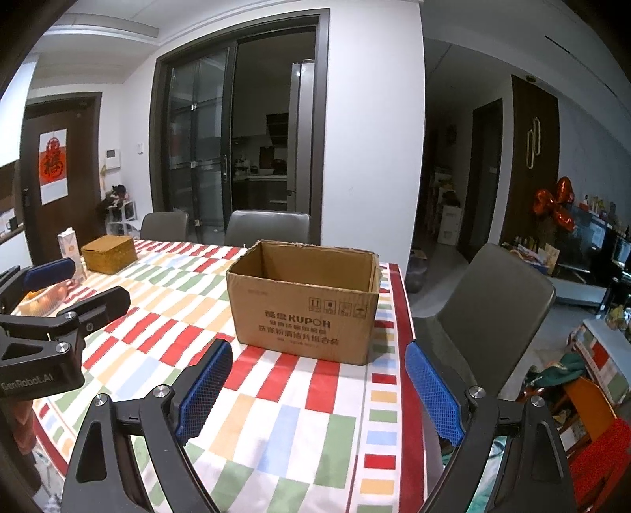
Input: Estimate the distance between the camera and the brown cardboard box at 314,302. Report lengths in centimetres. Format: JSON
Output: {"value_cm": 33.8}
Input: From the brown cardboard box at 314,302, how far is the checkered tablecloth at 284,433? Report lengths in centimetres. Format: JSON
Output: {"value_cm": 18.9}
